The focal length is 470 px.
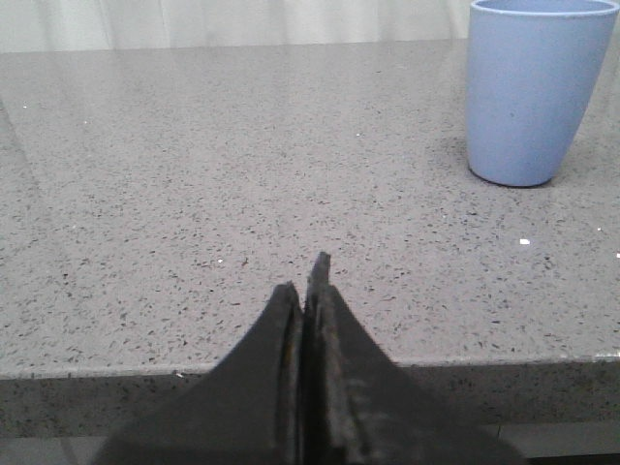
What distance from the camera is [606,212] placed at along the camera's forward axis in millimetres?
276

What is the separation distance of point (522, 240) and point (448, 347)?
9.5 cm

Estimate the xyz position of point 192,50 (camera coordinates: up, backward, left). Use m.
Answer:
(0.241, -0.719, 0.179)

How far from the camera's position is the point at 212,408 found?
0.06 meters

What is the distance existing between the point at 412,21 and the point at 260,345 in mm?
736

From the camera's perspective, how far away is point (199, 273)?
23.9 centimetres

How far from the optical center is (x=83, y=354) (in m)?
0.19

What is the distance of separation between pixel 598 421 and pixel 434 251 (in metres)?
0.10

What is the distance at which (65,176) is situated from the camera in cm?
34.4

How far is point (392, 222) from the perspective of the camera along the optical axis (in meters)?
0.27

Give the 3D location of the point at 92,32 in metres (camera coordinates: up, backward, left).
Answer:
(0.273, -0.734, 0.334)

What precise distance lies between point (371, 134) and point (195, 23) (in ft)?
1.49

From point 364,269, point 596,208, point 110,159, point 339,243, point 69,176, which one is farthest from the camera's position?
point 110,159

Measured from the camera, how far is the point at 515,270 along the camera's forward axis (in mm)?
232

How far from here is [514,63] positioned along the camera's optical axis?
26.0 centimetres

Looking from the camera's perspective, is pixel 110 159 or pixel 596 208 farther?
pixel 110 159

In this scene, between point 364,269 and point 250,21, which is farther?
point 250,21

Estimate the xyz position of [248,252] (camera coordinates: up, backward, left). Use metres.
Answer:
(-0.022, -0.253, 0.033)

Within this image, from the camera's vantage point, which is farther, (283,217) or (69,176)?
(69,176)

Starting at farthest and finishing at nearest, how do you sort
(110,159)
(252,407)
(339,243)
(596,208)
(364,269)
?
(110,159)
(596,208)
(339,243)
(364,269)
(252,407)

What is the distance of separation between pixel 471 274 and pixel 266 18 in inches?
23.92

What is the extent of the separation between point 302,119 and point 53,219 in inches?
8.93

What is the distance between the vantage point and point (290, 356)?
0.289 ft
